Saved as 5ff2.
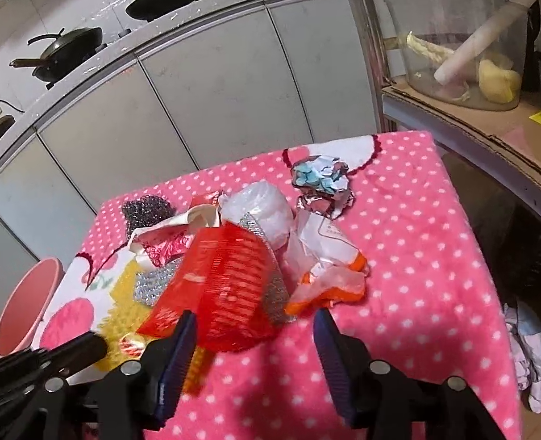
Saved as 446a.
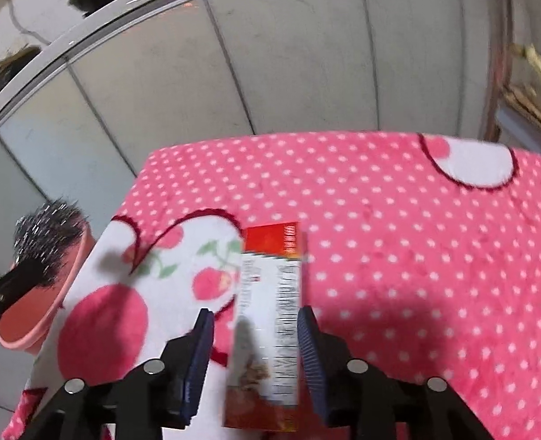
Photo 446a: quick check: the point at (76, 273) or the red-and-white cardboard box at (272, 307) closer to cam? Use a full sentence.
Weighing the point at (76, 273) against the red-and-white cardboard box at (272, 307) for camera distance, the nearer is the red-and-white cardboard box at (272, 307).

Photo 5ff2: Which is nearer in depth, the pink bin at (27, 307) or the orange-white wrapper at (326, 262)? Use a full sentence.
Of the two, the pink bin at (27, 307) and the orange-white wrapper at (326, 262), the one nearest the camera is the orange-white wrapper.

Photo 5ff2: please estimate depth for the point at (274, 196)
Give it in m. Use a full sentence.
Along the camera's viewing axis, the point at (274, 196) is 0.224m out.

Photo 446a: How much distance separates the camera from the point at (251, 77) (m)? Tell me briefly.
The point at (251, 77) lies at roughly 0.658m from the camera.

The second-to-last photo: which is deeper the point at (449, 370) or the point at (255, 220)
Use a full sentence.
Between the point at (449, 370) and the point at (255, 220), the object deeper in the scene is the point at (255, 220).

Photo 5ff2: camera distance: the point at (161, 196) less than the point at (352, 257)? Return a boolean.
False

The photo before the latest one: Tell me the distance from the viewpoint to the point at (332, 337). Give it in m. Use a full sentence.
The estimated depth of the point at (332, 337) from the camera is 0.092m.

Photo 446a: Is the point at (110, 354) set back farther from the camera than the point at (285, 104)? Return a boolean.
False

